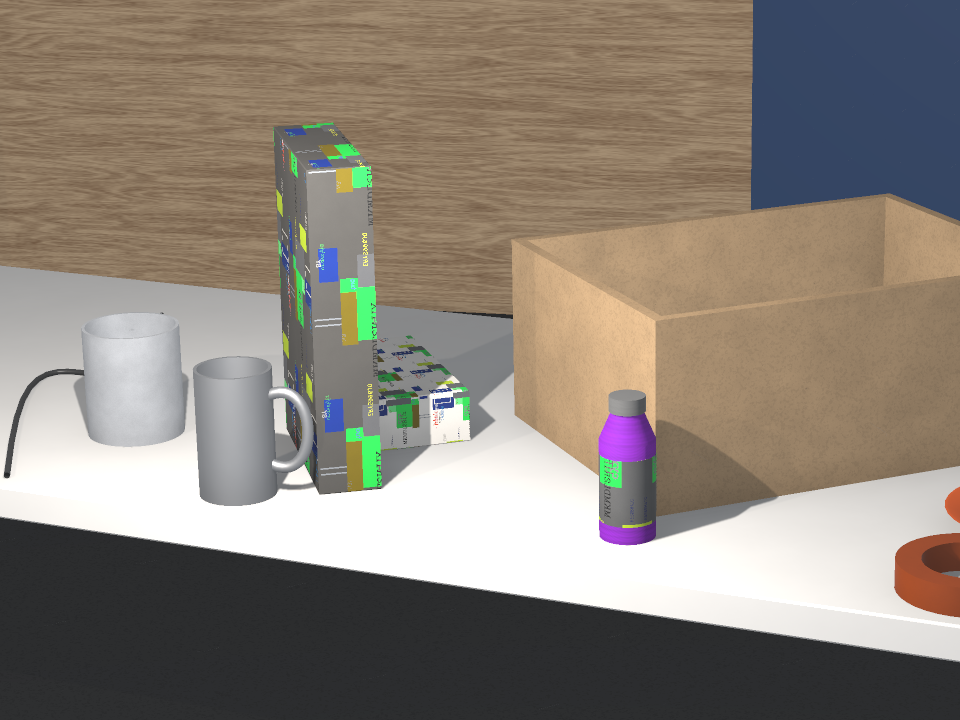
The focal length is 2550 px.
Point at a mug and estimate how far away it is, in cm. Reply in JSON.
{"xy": [242, 430], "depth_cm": 214.8}
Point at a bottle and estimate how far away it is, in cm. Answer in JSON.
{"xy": [627, 472], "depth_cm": 204.2}
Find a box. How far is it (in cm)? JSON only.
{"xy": [418, 397], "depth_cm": 229.2}
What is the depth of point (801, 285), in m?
2.46
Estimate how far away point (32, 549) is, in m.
4.13
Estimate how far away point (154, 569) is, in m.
4.04
